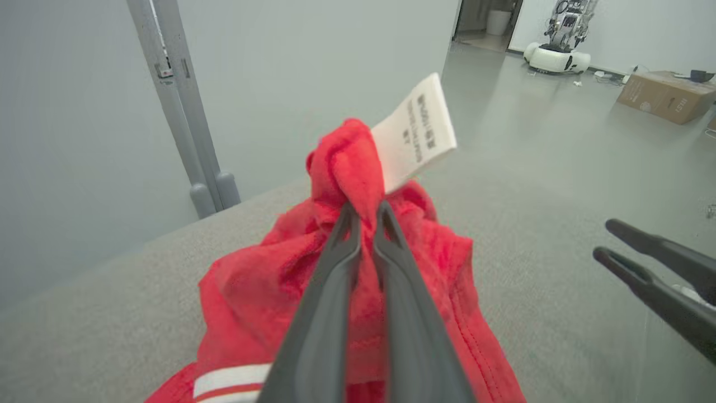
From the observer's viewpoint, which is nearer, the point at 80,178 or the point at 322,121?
the point at 80,178

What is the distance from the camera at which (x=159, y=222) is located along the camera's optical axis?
61.0cm

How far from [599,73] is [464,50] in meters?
1.529

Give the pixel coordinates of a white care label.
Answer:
[417, 131]

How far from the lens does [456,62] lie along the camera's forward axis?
2997 mm

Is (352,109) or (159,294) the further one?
(352,109)

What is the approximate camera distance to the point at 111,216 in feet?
1.746

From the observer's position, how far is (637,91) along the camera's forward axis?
211.5 centimetres

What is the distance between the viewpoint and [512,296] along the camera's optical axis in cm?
30.3

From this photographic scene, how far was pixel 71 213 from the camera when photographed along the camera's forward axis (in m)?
0.480

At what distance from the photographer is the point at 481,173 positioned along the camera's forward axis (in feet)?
1.685

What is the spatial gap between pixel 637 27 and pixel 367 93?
3.492m

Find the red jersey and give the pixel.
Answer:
[269, 279]

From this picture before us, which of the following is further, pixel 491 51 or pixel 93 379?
pixel 491 51

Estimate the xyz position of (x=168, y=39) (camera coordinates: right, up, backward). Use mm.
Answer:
(-337, 275, -472)

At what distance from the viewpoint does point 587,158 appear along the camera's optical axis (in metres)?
1.473

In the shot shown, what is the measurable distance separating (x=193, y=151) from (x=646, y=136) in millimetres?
2606

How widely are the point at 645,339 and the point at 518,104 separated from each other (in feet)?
7.153

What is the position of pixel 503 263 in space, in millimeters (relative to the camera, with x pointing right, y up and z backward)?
(182, -88, -339)
